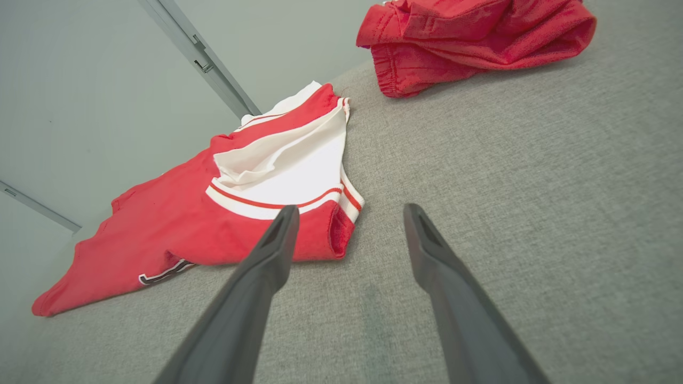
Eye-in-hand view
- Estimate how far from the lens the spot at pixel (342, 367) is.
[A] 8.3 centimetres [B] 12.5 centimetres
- B
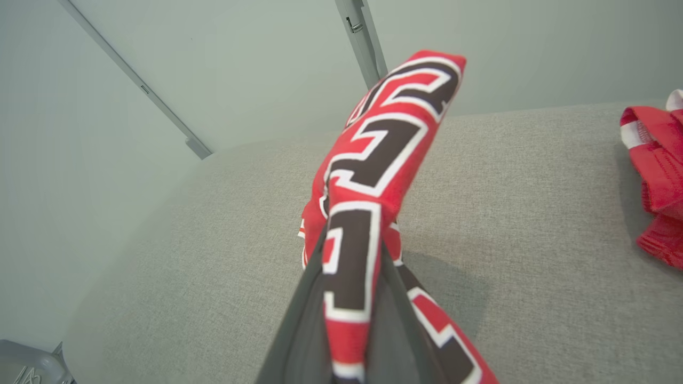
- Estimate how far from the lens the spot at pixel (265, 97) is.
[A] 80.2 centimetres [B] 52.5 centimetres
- A
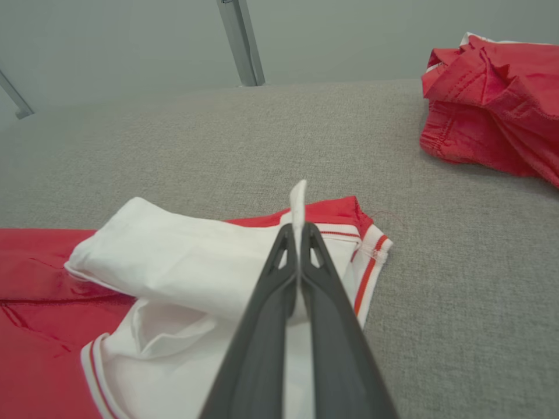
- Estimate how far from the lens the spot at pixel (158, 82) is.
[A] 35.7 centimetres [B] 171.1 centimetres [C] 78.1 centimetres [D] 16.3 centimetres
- C
